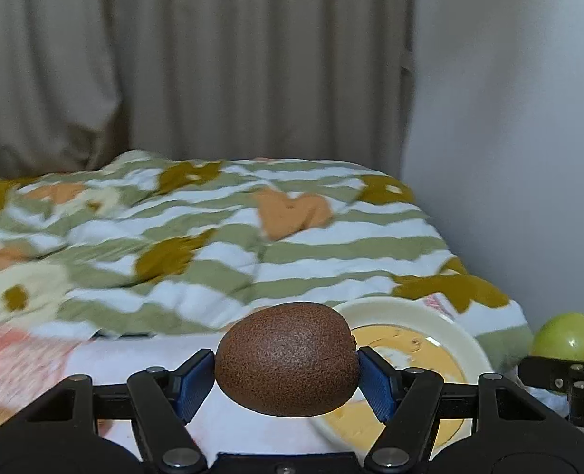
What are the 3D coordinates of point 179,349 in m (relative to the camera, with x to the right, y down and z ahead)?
(-0.121, 0.120, 0.357)

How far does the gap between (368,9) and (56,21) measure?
1120mm

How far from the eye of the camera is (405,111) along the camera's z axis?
1.272m

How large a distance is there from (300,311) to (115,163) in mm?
1261

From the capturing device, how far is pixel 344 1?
1.120 metres

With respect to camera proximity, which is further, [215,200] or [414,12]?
[414,12]

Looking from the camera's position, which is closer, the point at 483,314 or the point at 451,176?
the point at 483,314

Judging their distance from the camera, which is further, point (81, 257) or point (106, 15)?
point (106, 15)

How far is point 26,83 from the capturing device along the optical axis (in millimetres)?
944

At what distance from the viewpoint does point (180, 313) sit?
0.595 m

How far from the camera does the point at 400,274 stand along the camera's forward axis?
0.756 m

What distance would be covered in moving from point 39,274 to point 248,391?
762 millimetres

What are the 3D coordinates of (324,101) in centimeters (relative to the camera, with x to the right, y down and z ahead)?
(12.9, -54.5, 135.2)

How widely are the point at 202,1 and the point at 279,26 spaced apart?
0.973 ft

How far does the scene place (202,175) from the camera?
1.165 metres

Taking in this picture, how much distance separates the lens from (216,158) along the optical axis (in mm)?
1417

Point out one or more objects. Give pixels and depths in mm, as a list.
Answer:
- egg-shaped kiwi [287, 360]: 122 mm
- cream bowl [470, 348]: 330 mm

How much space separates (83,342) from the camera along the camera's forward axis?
35.7cm
